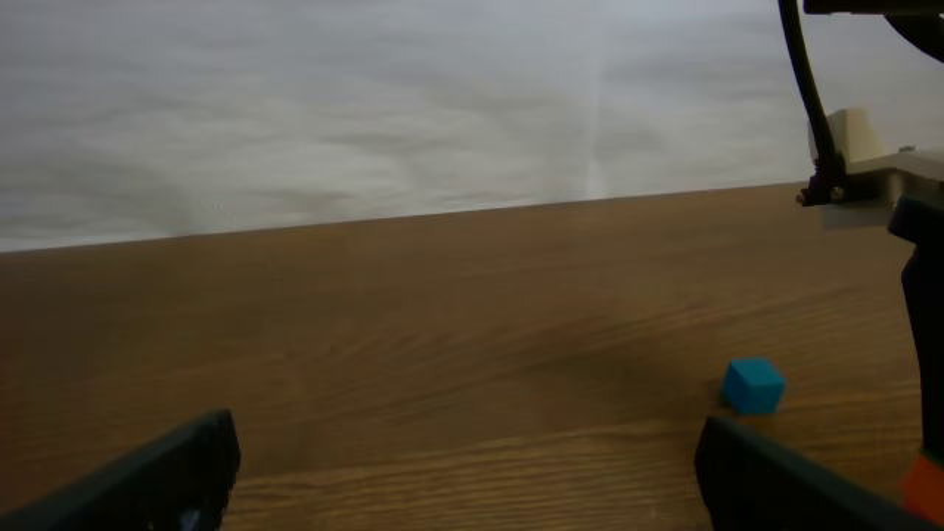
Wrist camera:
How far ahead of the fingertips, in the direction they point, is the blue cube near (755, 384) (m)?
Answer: Something like 0.186 m.
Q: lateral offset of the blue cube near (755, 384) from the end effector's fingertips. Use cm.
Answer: 18.2 cm to the right, approximately.
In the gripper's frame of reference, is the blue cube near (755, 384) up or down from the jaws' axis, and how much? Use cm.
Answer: You'd move 13.4 cm down.
